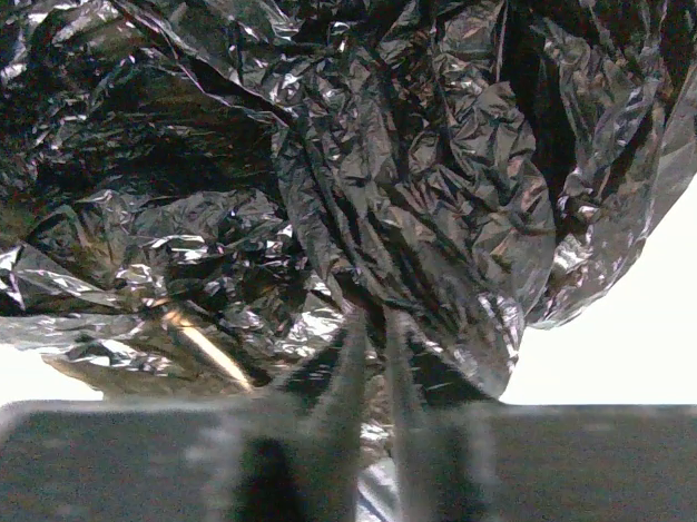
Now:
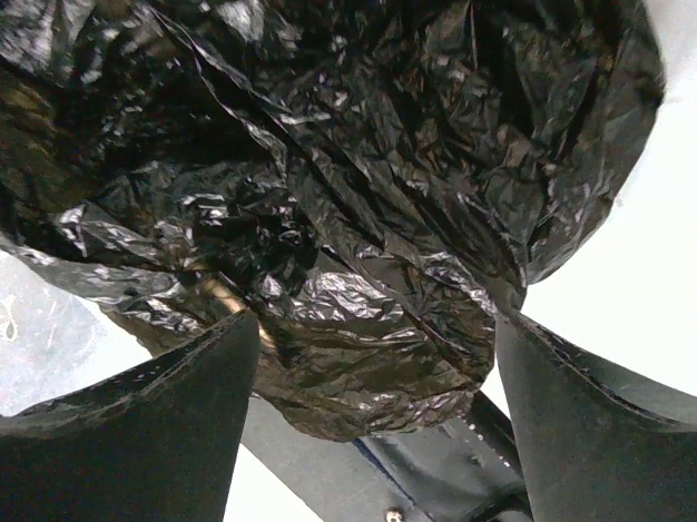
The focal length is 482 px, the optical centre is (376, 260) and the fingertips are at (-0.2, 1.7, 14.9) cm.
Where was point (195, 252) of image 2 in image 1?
[164, 295]
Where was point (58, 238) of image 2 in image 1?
out of view
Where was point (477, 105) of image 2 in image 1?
[488, 127]
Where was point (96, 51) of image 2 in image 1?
[17, 38]
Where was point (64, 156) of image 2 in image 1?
out of view
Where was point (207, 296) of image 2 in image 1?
[175, 329]
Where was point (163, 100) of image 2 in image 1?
[113, 106]
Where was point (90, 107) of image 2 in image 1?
[14, 109]
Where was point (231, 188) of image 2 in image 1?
[210, 226]
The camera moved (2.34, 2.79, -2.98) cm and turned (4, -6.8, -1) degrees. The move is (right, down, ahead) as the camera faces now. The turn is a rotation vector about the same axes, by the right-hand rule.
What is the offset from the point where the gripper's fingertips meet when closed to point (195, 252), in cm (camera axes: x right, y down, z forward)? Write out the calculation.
Match in image 1: (164, 295)
Lens distortion: small
Corrected for the turn = (164, 295) rotated by (-4, 6.8, 1) degrees = (227, 324)
Disparity in y = 324 − 252 = 72 px
Pixels from centre = 324 − 260 = 64 px
Depth = (focal length × move down − pixels from centre × move ahead) / disparity = (482 × 2.79 − 64 × (-2.98)) / 72 = (1344.78 − (-190.72)) / 72 = 1535.5 / 72 = 21.3 cm
Right of the camera = (x − centre x) × depth / focal length = (195 − 376) × 21.3 / 482 = -8.0 cm
Down from the camera = (y − centre y) × depth / focal length = (252 − 260) × 21.3 / 482 = -0.4 cm
Offset = (right, down, depth) − fingertips = (-8.0, -0.4, 21.3) − (-0.2, 1.7, 14.9) = (-7.8, -2.1, 6.4) cm
Would the fingertips close on that exact spot? no
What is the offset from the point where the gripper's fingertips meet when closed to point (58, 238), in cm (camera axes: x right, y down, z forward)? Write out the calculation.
Match in image 1: out of view, so can't triangulate
Estimated depth ≈ 21.0 cm
Right of the camera ≈ -14.1 cm
Down from the camera ≈ -1.0 cm
Offset = (right, down, depth) − fingertips = (-14.1, -1.0, 21.0) − (-0.2, 1.7, 14.9) = (-13.9, -2.7, 6.1) cm
Would the fingertips close on that exact spot? no
